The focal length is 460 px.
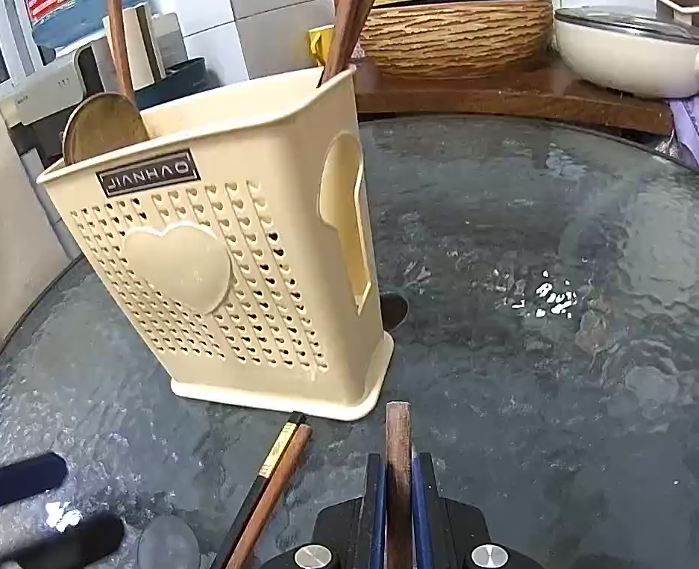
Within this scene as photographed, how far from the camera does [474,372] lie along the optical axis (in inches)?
9.36

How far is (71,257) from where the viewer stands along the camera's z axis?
1.067 m

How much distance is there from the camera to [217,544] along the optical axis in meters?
0.186

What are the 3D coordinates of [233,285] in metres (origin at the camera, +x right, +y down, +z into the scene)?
(-0.048, 0.000, 0.187)

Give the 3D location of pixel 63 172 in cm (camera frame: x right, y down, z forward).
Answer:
(-12.4, -5.2, 16.7)

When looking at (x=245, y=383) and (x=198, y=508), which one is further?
(x=245, y=383)

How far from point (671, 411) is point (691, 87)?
61.3cm

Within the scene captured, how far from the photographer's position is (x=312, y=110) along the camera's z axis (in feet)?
0.469

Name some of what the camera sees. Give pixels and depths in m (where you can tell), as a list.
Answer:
- glass table [658, 352]
- spoon [106, 121]: 0.194 m
- chopstick [398, 539]: 0.099 m
- basket [218, 270]: 0.181 m

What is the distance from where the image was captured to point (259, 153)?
0.460ft

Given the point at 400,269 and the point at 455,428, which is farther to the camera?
the point at 400,269

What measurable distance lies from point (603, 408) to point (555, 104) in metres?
0.566

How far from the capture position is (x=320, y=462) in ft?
0.699

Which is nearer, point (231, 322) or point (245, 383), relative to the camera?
point (231, 322)

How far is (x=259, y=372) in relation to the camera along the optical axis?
22.7cm

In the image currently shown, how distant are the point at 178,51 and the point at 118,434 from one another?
935 millimetres

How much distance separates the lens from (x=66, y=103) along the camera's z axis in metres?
0.747

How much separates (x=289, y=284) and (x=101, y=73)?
2.736 ft
